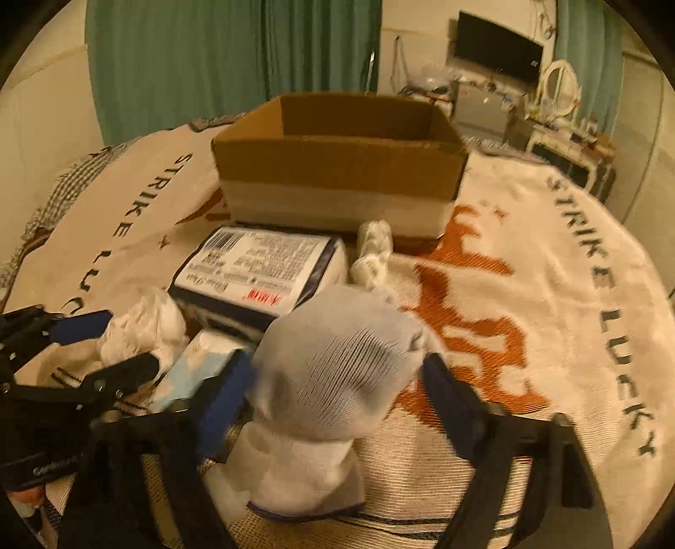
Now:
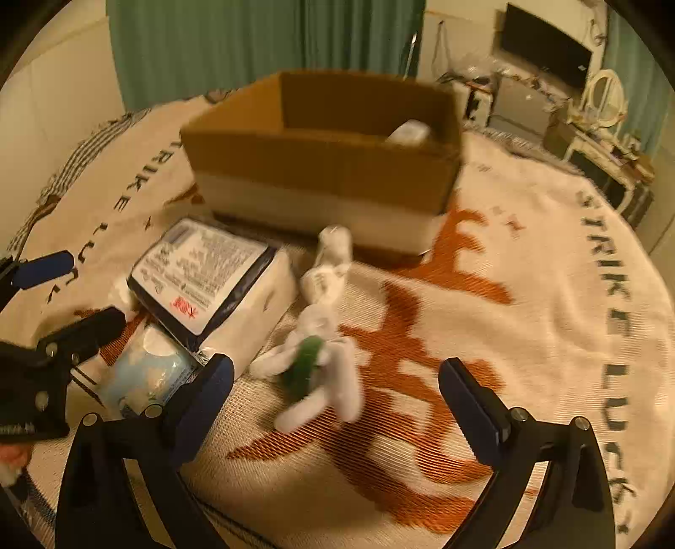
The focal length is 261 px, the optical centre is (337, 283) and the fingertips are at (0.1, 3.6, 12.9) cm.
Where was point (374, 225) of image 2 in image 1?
[400, 217]
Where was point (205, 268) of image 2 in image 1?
[273, 261]
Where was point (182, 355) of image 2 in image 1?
[248, 347]
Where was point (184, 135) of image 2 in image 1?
[217, 144]
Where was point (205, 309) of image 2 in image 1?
[288, 294]
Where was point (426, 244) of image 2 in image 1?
[442, 229]
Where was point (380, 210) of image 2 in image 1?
[404, 202]
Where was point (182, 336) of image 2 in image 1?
[261, 323]
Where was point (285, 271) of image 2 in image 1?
[344, 259]
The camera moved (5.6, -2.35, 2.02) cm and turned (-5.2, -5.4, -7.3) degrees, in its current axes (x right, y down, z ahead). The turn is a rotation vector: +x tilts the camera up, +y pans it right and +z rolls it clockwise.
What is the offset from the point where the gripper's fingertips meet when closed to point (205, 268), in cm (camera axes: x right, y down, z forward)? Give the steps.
Match in image 1: (273, 261)
Lens distortion: too large to triangulate
Depth ≈ 14.1 cm
Right of the camera ≈ -7.9 cm
Down from the camera ≈ -0.9 cm
From the fingertips = (right, down, depth) - fingertips = (-7.9, -0.9, 14.1) - (0.1, 3.6, 12.9) = (-8.0, -4.5, 1.2) cm
Between the fingers? no
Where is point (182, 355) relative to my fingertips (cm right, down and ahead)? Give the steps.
Match in image 1: (248, 347)
Lens distortion: too large to triangulate
Depth ≈ 13.9 cm
Right of the camera ≈ -9.8 cm
Down from the camera ≈ 4.5 cm
From the fingertips = (right, down, depth) - fingertips = (-9.8, 4.5, 13.9) - (0.1, 3.6, 12.9) = (-9.9, 0.9, 1.0) cm
Between the fingers? no
